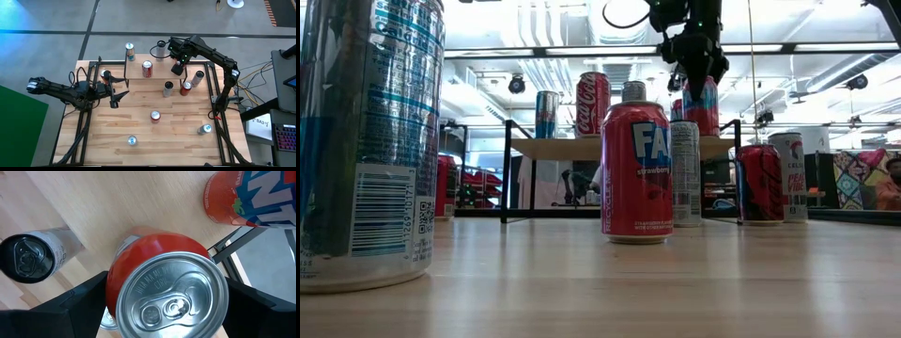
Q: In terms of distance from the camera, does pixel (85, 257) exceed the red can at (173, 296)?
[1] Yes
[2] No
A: 1
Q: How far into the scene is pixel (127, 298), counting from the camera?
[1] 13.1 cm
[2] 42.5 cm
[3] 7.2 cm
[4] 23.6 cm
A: 3
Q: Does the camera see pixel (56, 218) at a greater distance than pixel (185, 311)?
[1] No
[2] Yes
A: 2
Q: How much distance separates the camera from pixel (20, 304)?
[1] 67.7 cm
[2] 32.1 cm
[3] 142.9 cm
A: 2
